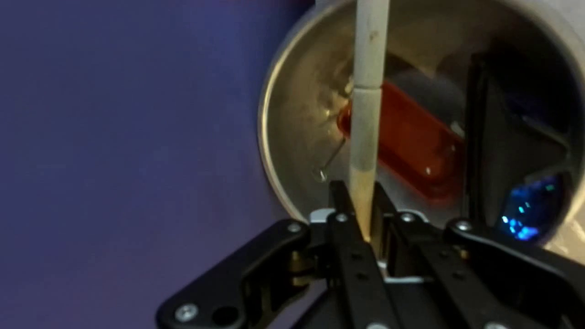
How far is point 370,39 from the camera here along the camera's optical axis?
0.14 meters

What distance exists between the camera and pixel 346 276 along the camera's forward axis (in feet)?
0.29

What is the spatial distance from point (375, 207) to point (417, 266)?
4.7 cm

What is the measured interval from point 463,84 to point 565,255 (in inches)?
6.04

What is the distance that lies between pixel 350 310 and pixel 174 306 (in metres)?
0.04

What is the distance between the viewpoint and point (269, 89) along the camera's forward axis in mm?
223

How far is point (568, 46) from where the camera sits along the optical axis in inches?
6.02

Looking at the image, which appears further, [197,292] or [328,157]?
[328,157]

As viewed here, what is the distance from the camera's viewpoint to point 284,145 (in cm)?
25.6

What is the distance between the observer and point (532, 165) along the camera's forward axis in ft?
0.58

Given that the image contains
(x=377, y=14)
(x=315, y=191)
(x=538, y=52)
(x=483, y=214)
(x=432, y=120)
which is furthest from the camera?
(x=315, y=191)

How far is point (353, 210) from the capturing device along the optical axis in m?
0.14

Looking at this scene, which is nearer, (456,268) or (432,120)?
(456,268)

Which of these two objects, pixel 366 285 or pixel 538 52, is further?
pixel 538 52

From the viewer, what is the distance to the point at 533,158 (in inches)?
6.99

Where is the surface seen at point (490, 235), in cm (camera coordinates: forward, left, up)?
(11.4, -6.6, -2.3)

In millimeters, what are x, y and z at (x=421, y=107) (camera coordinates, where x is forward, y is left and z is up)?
(236, -89, 41)

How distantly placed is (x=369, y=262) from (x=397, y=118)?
16.8 cm

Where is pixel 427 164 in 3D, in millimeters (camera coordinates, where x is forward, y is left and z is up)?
(247, -98, 1)

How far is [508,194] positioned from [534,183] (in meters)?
0.01

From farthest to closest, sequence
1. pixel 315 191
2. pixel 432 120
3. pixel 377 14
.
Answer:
pixel 315 191 > pixel 432 120 > pixel 377 14

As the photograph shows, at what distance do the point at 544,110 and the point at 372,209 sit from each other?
0.11m

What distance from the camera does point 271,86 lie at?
222 mm
